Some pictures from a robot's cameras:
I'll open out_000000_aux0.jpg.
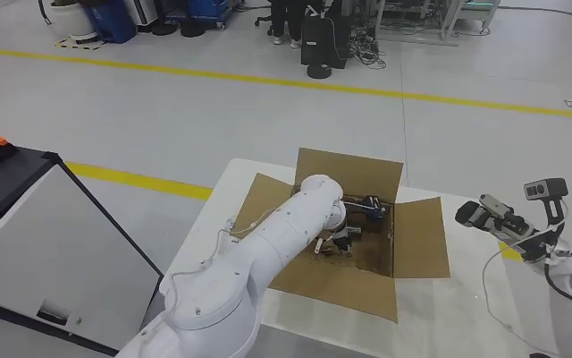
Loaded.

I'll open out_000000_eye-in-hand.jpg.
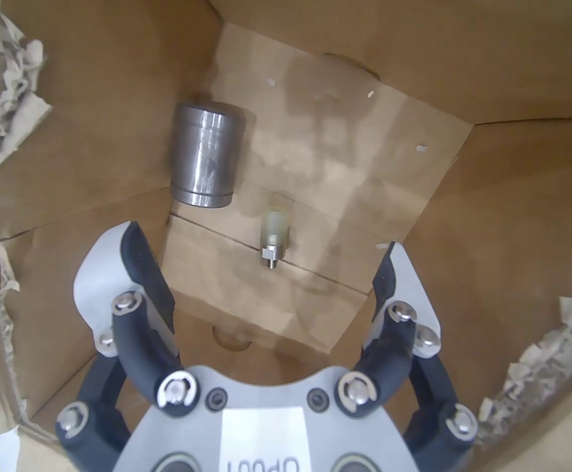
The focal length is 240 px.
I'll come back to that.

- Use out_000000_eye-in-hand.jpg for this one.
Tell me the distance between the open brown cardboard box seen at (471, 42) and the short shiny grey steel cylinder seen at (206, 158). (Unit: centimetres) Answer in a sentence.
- Between the open brown cardboard box seen at (471, 42) and the short shiny grey steel cylinder seen at (206, 158), the distance is 16.0 centimetres.
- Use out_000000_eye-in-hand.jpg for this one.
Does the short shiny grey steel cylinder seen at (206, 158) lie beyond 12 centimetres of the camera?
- Yep
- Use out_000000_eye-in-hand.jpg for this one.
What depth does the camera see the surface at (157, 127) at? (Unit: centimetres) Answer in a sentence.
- The picture puts the surface at (157, 127) at a depth of 16.1 centimetres.
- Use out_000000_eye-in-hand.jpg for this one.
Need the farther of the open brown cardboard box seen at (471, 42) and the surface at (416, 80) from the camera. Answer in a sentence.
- Depth comparison of the open brown cardboard box seen at (471, 42) and the surface at (416, 80): the farther is the surface at (416, 80).
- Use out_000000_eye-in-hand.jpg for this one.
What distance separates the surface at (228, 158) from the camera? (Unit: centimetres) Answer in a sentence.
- The scene depth at the surface at (228, 158) is 18.1 centimetres.
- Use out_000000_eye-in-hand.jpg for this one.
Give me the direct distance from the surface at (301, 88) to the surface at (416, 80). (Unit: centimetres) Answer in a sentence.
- The distance separating the surface at (301, 88) and the surface at (416, 80) is roughly 8.3 centimetres.
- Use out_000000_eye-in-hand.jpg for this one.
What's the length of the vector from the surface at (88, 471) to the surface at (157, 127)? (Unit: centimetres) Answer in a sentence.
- The distance of the surface at (88, 471) from the surface at (157, 127) is about 17.7 centimetres.
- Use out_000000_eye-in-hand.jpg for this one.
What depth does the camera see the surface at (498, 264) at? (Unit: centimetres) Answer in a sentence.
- The z-distance from the camera to the surface at (498, 264) is 13.0 centimetres.
